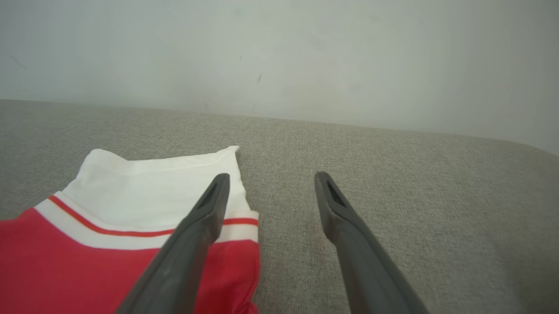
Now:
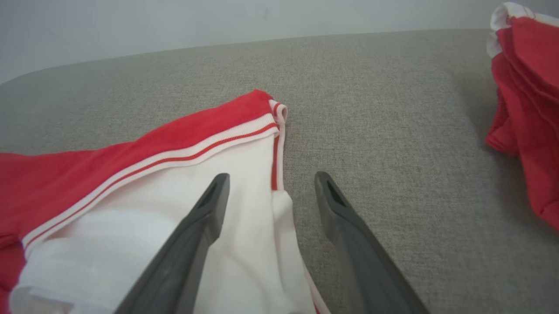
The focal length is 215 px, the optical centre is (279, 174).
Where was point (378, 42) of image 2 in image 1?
[375, 159]
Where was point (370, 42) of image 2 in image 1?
[366, 157]
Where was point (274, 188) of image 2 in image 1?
moved
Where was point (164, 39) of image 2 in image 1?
[130, 78]
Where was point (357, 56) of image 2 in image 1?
[350, 182]
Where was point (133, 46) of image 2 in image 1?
[93, 77]
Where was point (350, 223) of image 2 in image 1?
on the gripper
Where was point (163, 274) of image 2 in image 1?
on the gripper
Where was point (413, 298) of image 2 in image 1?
on the gripper
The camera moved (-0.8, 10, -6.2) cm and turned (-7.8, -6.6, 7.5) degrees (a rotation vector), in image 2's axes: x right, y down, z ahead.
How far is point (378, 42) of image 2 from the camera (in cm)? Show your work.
Match in image 1: (375, 159)
Lens distortion: small
Corrected for the turn = (375, 159) rotated by (7.8, 6.6, -7.5) degrees = (404, 112)
Shift in y = 112 − 42 = 70 px
Pixels from centre = 112 − 174 = -62 px
Depth = (focal length × move down − pixels from centre × move ahead) / shift = (215 × 10 − (-62) × (-6.2)) / 70 = (2150 − 384.4) / 70 = 1765.6 / 70 = 25.2 cm
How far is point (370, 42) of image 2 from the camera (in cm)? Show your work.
Match in image 1: (366, 157)
Lens distortion: small
Corrected for the turn = (366, 157) rotated by (7.8, 6.6, -7.5) degrees = (394, 111)
Shift in y = 111 − 42 = 69 px
Pixels from centre = 111 − 174 = -63 px
Depth = (focal length × move down − pixels from centre × move ahead) / shift = (215 × 10 − (-63) × (-6.2)) / 69 = (2150 − 390.6) / 69 = 1759.4 / 69 = 25.5 cm
